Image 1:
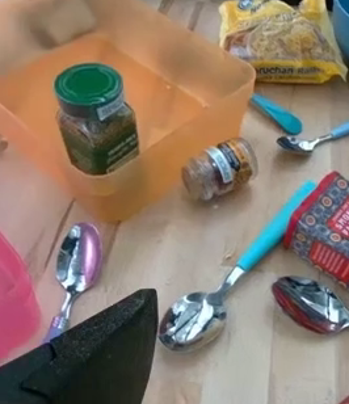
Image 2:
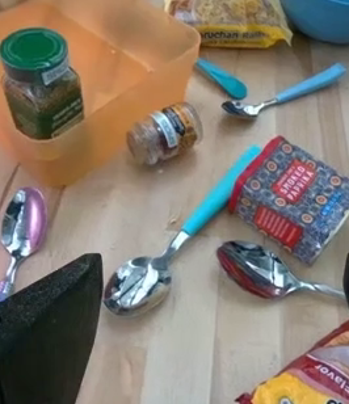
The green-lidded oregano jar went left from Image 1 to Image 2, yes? yes
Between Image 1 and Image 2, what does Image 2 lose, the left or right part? left
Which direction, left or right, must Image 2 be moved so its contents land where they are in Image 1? right
